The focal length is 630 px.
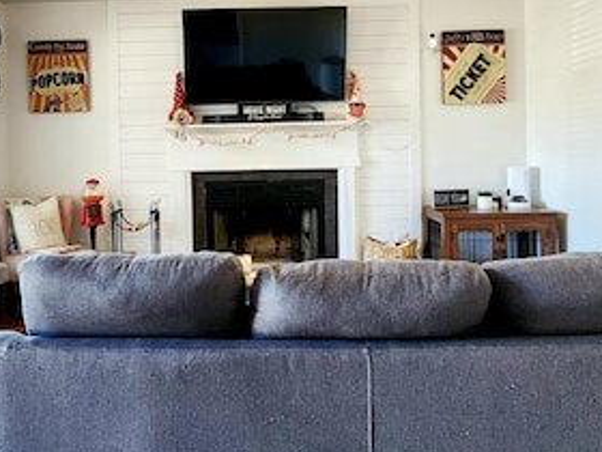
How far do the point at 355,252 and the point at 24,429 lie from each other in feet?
12.2

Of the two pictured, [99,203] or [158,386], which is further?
[99,203]

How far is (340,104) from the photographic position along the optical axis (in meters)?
5.06

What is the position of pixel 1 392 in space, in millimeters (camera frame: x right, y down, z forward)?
(-782, 429, 1615)

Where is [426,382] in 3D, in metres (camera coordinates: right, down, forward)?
(0.30, 0.38, 1.67)

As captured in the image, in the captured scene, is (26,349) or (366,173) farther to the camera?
(366,173)

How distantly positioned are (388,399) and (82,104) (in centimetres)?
410

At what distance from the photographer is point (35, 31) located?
4881 millimetres

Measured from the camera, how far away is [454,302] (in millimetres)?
1678

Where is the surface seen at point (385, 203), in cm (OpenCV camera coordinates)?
(66, -20, 520)

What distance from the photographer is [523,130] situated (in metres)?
5.27

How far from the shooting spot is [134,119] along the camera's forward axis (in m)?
4.99

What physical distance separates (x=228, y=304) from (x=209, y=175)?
346 centimetres

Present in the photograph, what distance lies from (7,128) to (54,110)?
1.35ft

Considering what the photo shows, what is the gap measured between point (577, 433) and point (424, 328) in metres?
0.44

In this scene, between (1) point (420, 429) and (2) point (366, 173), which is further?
(2) point (366, 173)

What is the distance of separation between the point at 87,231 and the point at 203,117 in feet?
4.28

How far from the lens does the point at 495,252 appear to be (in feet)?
15.9

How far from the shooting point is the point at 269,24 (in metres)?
4.78

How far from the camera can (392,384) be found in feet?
5.47

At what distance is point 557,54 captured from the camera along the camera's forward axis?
4723mm
